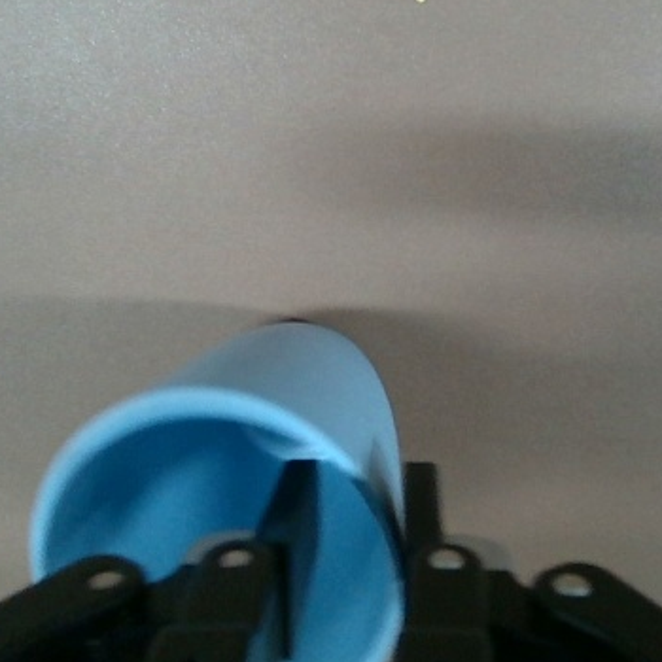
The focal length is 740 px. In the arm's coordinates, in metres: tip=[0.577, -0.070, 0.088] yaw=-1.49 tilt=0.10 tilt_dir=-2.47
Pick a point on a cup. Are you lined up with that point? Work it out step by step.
Cup: at (239, 504)
Spot straight below the gripper: (360, 394)
Error right in the image ≈ -0.038 m
Error up in the image ≈ -0.024 m
Image right, in the arm's axes = (cos(yaw), sin(yaw)) = (cos(-1.49), sin(-1.49)) = (0.081, -0.997)
Image up, in the arm's axes = (-sin(yaw), cos(yaw)) = (0.997, 0.081)
Move = error right × image right + error up × image up = -0.038 × (0.081, -0.997) + (-0.024) × (0.997, 0.081) = (-0.027, 0.036) m
New position = tip + move = (0.577, -0.070) + (-0.027, 0.036) = (0.550, -0.034) m
Distance to move = √((-0.027)² + 0.036²) = 0.045 m
Lined up (within 0.02 m)? 0.045 ≥ 0.02, so no
